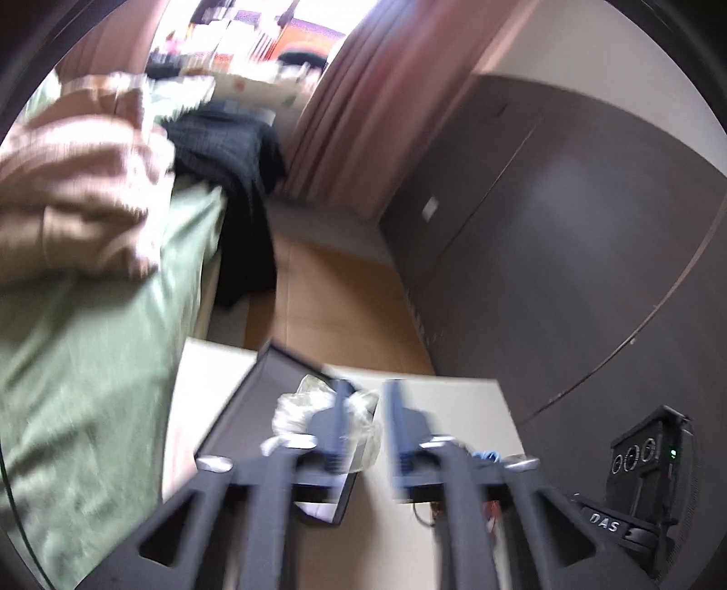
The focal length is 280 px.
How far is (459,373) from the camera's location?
0.935 m

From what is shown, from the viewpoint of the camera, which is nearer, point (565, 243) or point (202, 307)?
point (202, 307)

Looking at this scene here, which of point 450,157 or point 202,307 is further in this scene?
point 450,157

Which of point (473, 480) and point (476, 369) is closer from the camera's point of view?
point (473, 480)

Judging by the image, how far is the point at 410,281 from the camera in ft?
4.305

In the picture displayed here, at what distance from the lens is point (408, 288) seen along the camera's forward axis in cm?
131.0

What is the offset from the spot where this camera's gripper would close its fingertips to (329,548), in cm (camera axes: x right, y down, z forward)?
(-3.0, 15.7, 4.0)

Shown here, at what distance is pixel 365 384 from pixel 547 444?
61.2cm

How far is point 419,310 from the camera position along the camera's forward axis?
3.969ft

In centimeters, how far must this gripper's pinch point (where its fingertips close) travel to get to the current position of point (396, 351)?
91.6

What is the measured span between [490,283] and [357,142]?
98.1 cm

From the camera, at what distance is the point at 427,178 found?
131.3 centimetres

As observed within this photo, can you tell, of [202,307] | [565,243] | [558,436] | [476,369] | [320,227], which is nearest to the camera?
[202,307]

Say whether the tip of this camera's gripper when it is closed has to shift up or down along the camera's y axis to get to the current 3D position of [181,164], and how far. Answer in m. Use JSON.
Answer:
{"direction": "up", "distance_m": 0.313}

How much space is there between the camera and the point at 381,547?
0.608 ft

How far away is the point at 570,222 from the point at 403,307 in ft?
2.592

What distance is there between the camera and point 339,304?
3.506ft

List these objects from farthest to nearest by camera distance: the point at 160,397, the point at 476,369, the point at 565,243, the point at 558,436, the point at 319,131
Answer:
the point at 319,131 > the point at 476,369 > the point at 565,243 > the point at 558,436 > the point at 160,397

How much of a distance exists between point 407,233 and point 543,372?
0.994 meters

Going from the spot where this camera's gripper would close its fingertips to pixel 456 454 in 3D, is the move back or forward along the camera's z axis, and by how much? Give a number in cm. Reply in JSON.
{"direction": "back", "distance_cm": 5.7}

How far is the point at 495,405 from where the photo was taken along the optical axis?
1.237 ft

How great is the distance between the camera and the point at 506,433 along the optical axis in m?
0.347

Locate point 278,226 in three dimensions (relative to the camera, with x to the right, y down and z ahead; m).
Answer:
(-0.415, -0.424, 1.243)

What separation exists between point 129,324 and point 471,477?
1.015ft

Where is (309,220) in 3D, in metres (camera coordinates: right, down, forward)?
(-0.299, -0.501, 1.398)

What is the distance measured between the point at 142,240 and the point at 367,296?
97.2 centimetres

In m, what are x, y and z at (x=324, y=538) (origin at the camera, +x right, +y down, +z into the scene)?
(-0.034, 0.184, 0.175)
